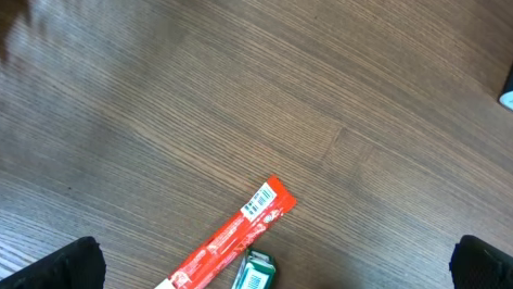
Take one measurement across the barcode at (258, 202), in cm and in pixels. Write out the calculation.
Physical size: about 3.2 cm
Edge pixels: (246, 216), (271, 189)
Apparent size = sqrt((271 - 246)^2 + (216 - 189)^2) = 37 px
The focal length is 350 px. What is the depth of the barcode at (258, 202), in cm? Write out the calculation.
Depth = focal length * physical size / apparent size = 350 * 3.2 / 37 = 30.3 cm
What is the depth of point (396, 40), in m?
0.344
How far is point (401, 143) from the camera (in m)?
0.347
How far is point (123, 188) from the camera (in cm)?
29.2
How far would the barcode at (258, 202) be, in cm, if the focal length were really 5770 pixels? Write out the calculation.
Depth = focal length * physical size / apparent size = 5770 * 3.2 / 37 = 499.0 cm
